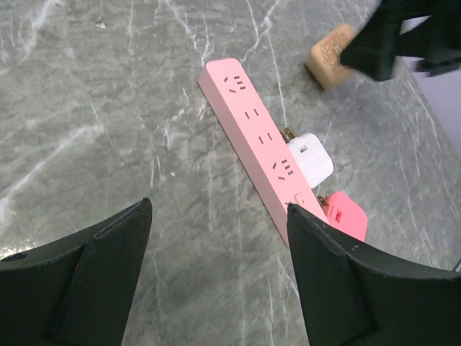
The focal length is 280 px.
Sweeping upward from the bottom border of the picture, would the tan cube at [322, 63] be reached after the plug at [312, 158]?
yes
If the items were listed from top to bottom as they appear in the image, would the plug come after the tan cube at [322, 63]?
yes
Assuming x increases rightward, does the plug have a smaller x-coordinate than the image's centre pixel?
no
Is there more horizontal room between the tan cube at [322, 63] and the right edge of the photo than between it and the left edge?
no
